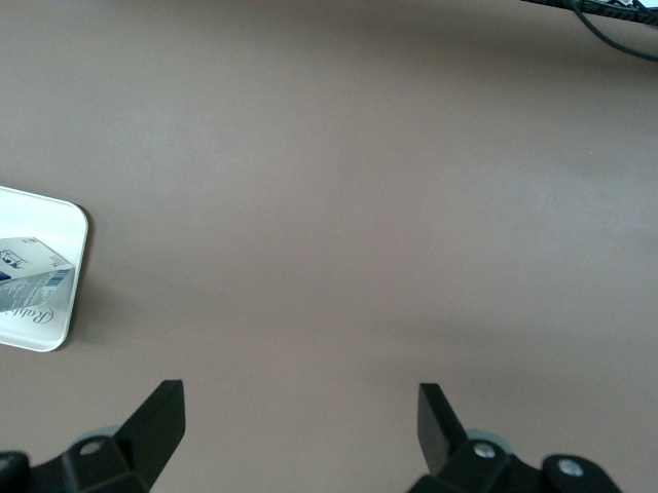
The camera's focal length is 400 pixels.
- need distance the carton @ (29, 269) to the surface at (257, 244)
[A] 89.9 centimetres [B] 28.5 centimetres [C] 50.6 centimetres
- [B]
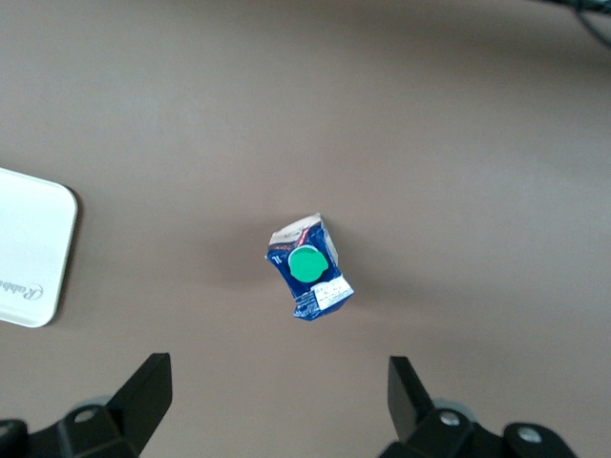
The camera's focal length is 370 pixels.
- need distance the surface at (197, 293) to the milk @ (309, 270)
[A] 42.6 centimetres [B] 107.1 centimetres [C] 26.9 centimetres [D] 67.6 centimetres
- [C]
